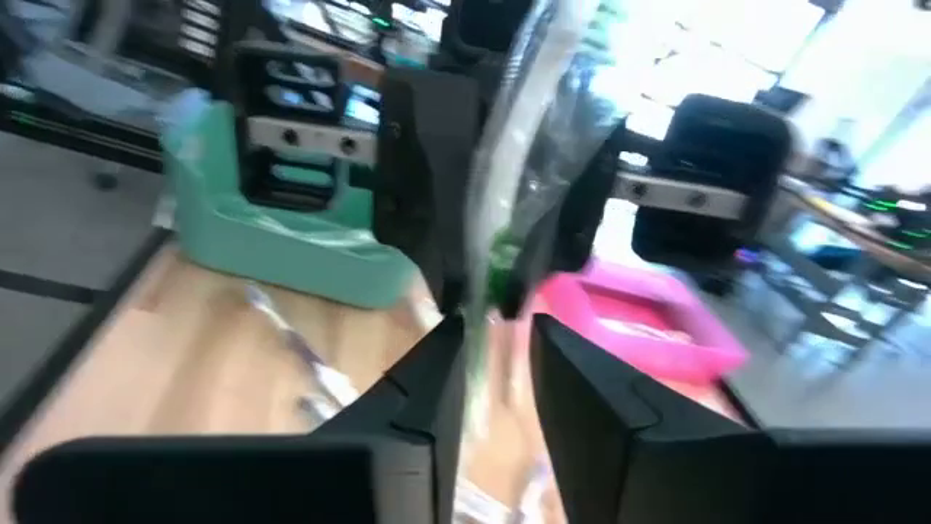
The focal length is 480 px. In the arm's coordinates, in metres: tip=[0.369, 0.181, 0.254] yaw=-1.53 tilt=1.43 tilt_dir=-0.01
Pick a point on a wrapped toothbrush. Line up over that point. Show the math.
Wrapped toothbrush: at (499, 253)
Going straight down, the gripper lands: below the image
Offset right in the image ≈ -0.010 m
Offset up in the image ≈ 0.000 m
Image right, in the arm's axes = (cos(yaw), sin(yaw)) = (cos(-1.53), sin(-1.53)) = (0.041, -0.999)
Image up, in the arm's axes = (-sin(yaw), cos(yaw)) = (0.999, 0.041)
Move = offset right × image right + offset up × image up = -0.010 × (0.041, -0.999) + 0.000 × (0.999, 0.041) = (0.000, 0.010) m
Target = tip + move = (0.369, 0.181) + (0.000, 0.010) = (0.369, 0.191) m
Length of the move = √(0.000² + 0.010²) = 0.010 m
Lined up to begin with (within 0.02 m)? 0.010 < 0.02, so yes
